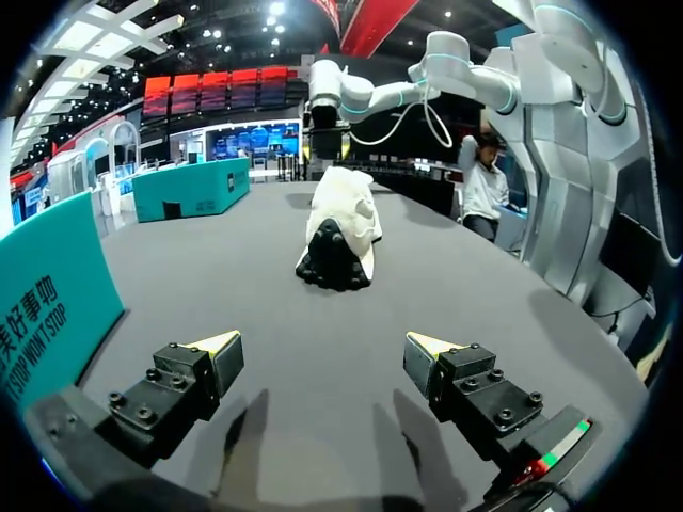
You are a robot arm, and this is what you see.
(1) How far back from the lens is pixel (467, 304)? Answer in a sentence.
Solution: The camera is 21.9 cm from pixel (467, 304).
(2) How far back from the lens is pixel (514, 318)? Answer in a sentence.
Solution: The camera is 18.8 cm from pixel (514, 318).
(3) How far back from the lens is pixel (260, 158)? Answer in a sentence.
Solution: The camera is 500.4 cm from pixel (260, 158).
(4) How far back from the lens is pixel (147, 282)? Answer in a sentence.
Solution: The camera is 23.4 cm from pixel (147, 282).
